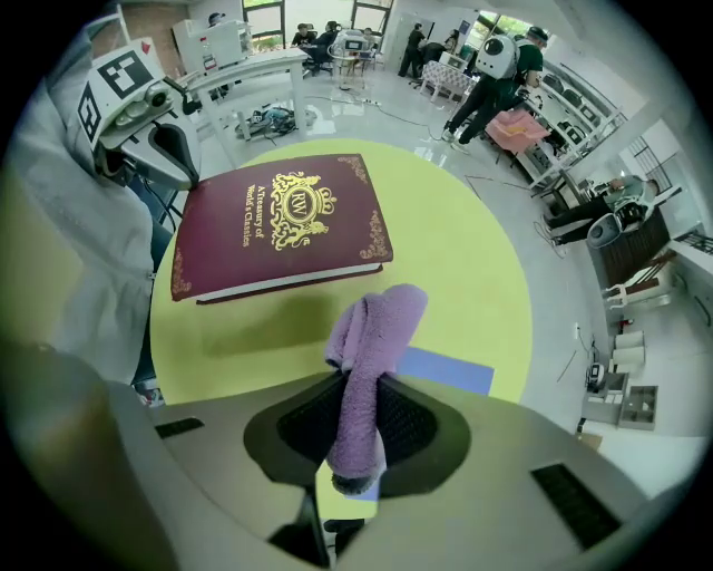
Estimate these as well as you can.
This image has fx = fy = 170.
Give me the direct distance from the book @ (277, 224) to the yellow table @ (468, 257). Give it in mm. Return JSON.
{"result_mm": 251}
Give me the direct distance from the cloth @ (373, 322) to point (312, 339). Give it in mm. Return JSON.
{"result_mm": 94}
Give me the direct distance from point (266, 292) to point (246, 383). Give it in mm. Return JSON.
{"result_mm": 103}
Give me the direct distance from point (492, 299) to point (495, 329). Give it in mm. Return JSON.
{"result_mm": 45}
Give me the direct distance from point (403, 162) to point (225, 344). Give it in mm. Return JSON.
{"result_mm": 378}
Depth to the yellow table @ (468, 257), please. Give it in mm. Return JSON.
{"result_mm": 221}
Tell me the distance from the camera to the book @ (277, 224). Give it in mm. Return JSON.
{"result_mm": 143}
Is point (492, 299) less than 400 mm away from where the picture was taken? Return JSON.
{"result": true}
